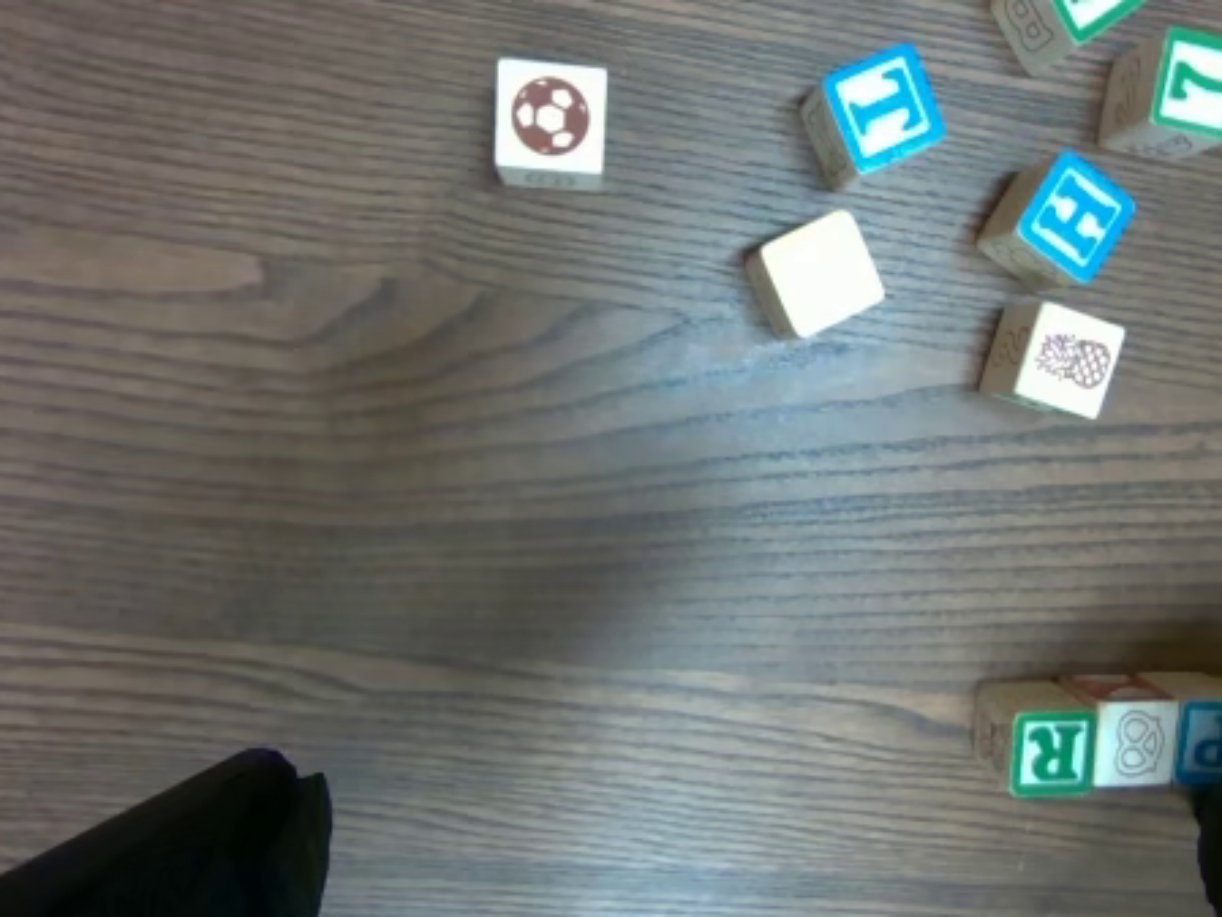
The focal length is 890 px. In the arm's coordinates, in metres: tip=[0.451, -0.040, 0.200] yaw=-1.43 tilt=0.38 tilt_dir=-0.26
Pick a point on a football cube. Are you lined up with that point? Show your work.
Football cube: pixel (551, 121)
Going straight down, the gripper lands at: (636, 526)
Gap right in the picture ~ -0.025 m
Gap up in the picture ~ 0.121 m
Picture right, in the arm's axes = (cos(yaw), sin(yaw)) = (cos(-1.43), sin(-1.43)) = (0.140, -0.990)
Picture up, in the arm's axes = (-sin(yaw), cos(yaw)) = (0.990, 0.140)
Move = gap right * picture right + gap up * picture up = -0.025 * (0.140, -0.990) + 0.121 * (0.990, 0.140) = (0.116, 0.042) m
Target = tip + move = (0.451, -0.040) + (0.116, 0.042) = (0.567, 0.002) m
Length of the move = sqrt(0.116**2 + 0.042**2) = 0.123 m
Lined up (within 0.02 m)? 0.123 >= 0.02, so no
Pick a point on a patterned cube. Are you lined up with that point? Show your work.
Patterned cube: pixel (1054, 355)
Going straight down, the gripper lands at: (636, 526)
Gap right in the picture ~ 0.129 m
Gap up in the picture ~ 0.058 m
Picture right, in the arm's axes = (cos(yaw), sin(yaw)) = (cos(-1.43), sin(-1.43)) = (0.140, -0.990)
Picture up, in the arm's axes = (-sin(yaw), cos(yaw)) = (0.990, 0.140)
Move = gap right * picture right + gap up * picture up = 0.129 * (0.140, -0.990) + 0.058 * (0.990, 0.140) = (0.075, -0.120) m
Target = tip + move = (0.451, -0.040) + (0.075, -0.120) = (0.526, -0.160) m
Length of the move = sqrt(0.075**2 + (-0.120)**2) = 0.142 m
Lined up (within 0.02 m)? 0.142 >= 0.02, so no
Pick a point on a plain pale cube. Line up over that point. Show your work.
Plain pale cube: pixel (817, 273)
Going straight down, the gripper lands at: (636, 526)
Gap right in the picture ~ 0.052 m
Gap up in the picture ~ 0.081 m
Picture right, in the arm's axes = (cos(yaw), sin(yaw)) = (cos(-1.43), sin(-1.43)) = (0.140, -0.990)
Picture up, in the arm's axes = (-sin(yaw), cos(yaw)) = (0.990, 0.140)
Move = gap right * picture right + gap up * picture up = 0.052 * (0.140, -0.990) + 0.081 * (0.990, 0.140) = (0.087, -0.040) m
Target = tip + move = (0.451, -0.040) + (0.087, -0.040) = (0.538, -0.080) m
Length of the move = sqrt(0.087**2 + (-0.040)**2) = 0.096 m
Already lined up (within 0.02 m)? 0.096 >= 0.02, so no
